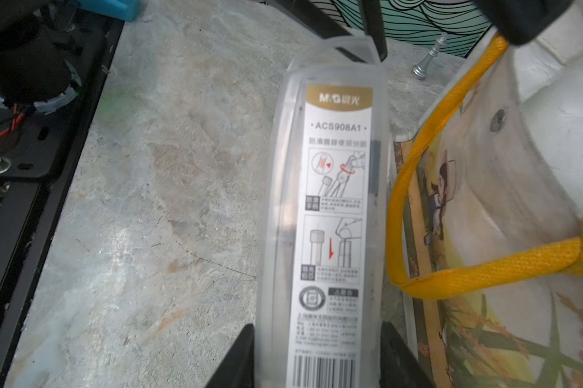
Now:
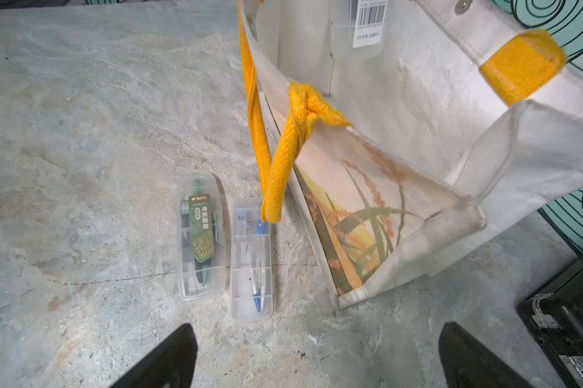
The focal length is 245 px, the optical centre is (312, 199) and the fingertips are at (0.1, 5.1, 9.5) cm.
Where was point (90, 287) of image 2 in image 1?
[204, 264]
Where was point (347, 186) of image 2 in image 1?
[535, 313]
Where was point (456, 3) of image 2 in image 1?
out of view
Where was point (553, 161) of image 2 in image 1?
out of view
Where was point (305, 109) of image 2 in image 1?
out of view
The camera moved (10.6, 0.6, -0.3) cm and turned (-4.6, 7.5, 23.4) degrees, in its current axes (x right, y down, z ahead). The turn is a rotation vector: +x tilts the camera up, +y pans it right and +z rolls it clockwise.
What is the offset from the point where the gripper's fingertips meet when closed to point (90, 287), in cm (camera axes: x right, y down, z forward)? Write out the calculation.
In image 1: (204, 264)
Lens distortion: small
Corrected for the turn = (204, 264) rotated by (4.6, -7.5, -23.4) degrees = (200, 292)
Disparity in x = 200 - 90 = 110 px
Pixels from centre = 200 - 312 = -112 px
Depth = (focal length * move right - pixels from centre * move ahead) / disparity = (245 * 10.6 - (-112) * (-0.3)) / 110 = (2597 - 33.6) / 110 = 2563.4 / 110 = 23.3 cm
Right of the camera ~ -21.3 cm
Down from the camera ~ 7.9 cm
From the fingertips = (right, down, depth) - fingertips = (-21.3, 7.9, 23.3) - (0.1, 5.1, 9.5) = (-21.4, 2.8, 13.8) cm
Between the fingers? no
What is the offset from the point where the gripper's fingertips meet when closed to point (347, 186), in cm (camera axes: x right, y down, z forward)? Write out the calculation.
In image 1: (535, 313)
Lens distortion: small
Corrected for the turn = (535, 313) rotated by (4.6, -7.5, -23.4) degrees = (499, 201)
Disparity in x = 499 - 347 = 152 px
Pixels from centre = 499 - 312 = 187 px
Depth = (focal length * move right - pixels from centre * move ahead) / disparity = (245 * 10.6 - 187 * (-0.3)) / 152 = (2597 - (-56.1)) / 152 = 2653.1 / 152 = 17.5 cm
Right of the camera = (x - centre x) * depth / focal length = (347 - 312) * 17.5 / 245 = 2.5 cm
Down from the camera = (y - centre y) * depth / focal length = (186 - 199) * 17.5 / 245 = -0.9 cm
From the fingertips = (right, down, depth) - fingertips = (2.5, -0.9, 17.5) - (0.1, 5.1, 9.5) = (2.4, -6.0, 8.0) cm
Between the fingers? no
